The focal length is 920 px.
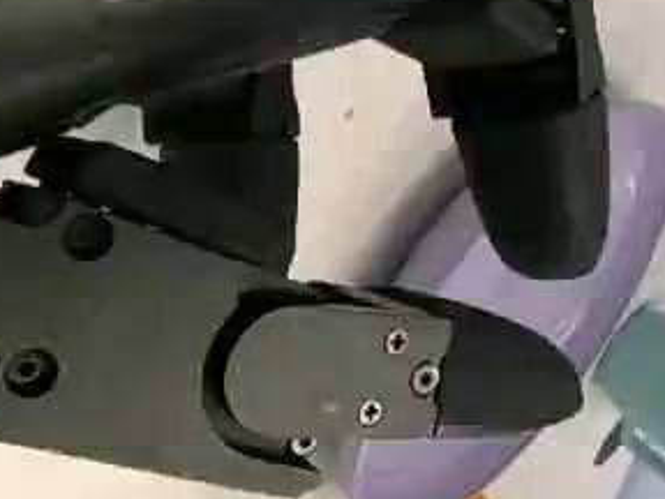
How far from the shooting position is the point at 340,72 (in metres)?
0.241

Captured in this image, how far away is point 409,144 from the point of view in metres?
0.280

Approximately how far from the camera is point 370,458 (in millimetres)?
360

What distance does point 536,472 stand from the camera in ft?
1.834

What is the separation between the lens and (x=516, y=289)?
0.377m

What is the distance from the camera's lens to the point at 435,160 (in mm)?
294

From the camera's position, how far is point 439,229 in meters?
0.287

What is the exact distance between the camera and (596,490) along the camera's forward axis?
2.396 ft

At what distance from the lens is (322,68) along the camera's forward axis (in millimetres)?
237
